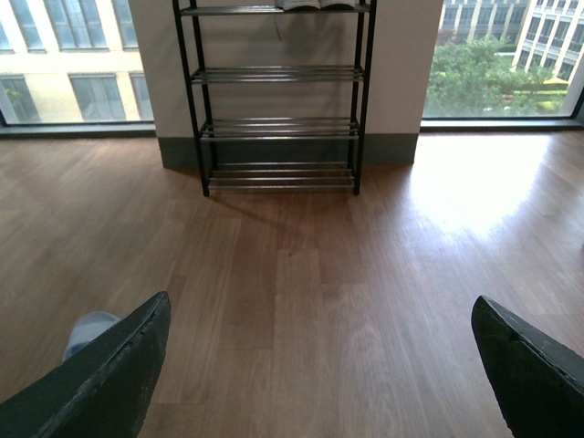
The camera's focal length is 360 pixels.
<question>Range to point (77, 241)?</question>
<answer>0.97 meters</answer>
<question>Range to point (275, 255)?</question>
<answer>0.91 meters</answer>
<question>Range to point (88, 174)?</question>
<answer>1.32 meters</answer>
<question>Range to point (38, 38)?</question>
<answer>1.48 meters</answer>
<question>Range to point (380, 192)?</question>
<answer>1.18 meters</answer>
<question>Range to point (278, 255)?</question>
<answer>0.91 meters</answer>
